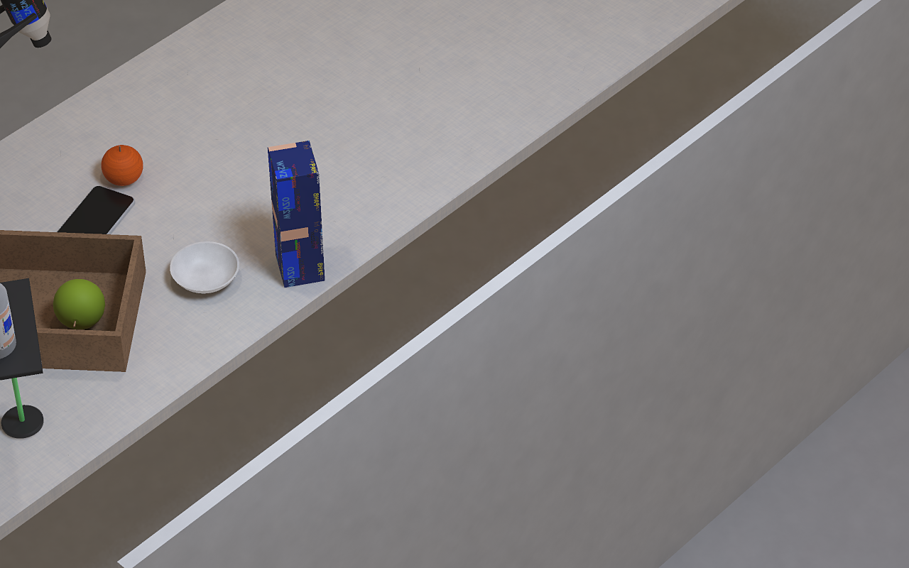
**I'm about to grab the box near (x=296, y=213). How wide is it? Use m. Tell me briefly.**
0.07 m

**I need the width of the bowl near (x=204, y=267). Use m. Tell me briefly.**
Around 0.10 m across.

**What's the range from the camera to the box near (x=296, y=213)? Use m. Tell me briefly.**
The depth is 3.52 m.

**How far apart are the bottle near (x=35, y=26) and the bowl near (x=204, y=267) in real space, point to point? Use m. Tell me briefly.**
Just about 0.48 m.

